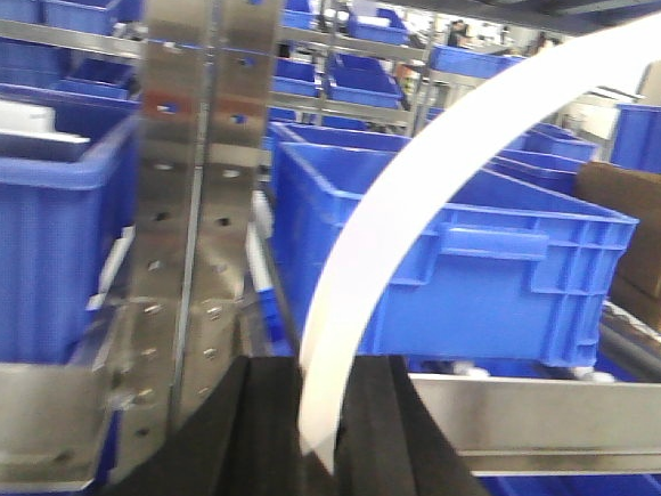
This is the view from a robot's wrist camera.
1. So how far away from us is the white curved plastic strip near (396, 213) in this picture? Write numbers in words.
Ninety-four millimetres.
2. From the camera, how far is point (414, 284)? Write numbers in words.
Five hundred seventeen millimetres.
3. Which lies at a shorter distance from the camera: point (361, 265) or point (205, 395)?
Point (361, 265).
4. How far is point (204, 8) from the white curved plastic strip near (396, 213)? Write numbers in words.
Three hundred ninety-four millimetres.
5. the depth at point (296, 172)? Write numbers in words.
Six hundred sixty-five millimetres.
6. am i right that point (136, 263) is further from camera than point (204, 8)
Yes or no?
Yes.
